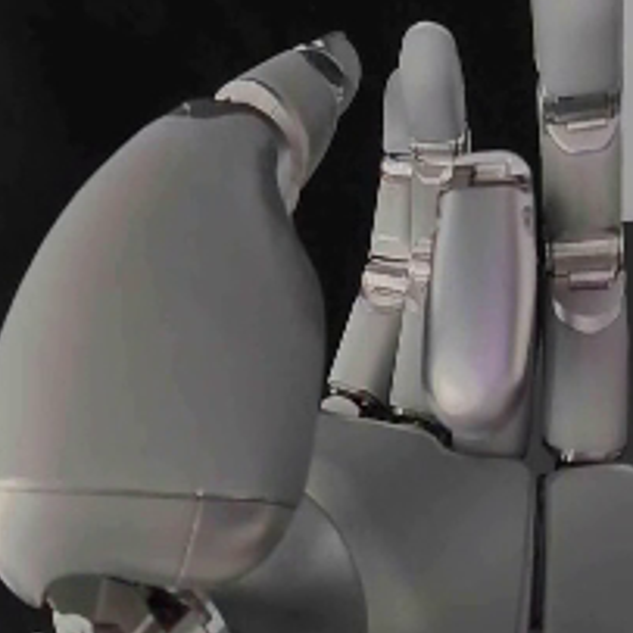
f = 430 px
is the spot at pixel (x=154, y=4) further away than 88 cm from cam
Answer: no
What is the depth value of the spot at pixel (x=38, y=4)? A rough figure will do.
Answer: Looks like 58 cm.
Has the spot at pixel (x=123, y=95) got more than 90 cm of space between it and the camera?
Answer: no
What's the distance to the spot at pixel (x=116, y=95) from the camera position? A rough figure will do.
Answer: I'd say 60 cm.
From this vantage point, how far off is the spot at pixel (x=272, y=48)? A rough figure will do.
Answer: Depth: 58 cm.
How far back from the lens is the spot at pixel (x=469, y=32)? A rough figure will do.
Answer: Roughly 58 cm.
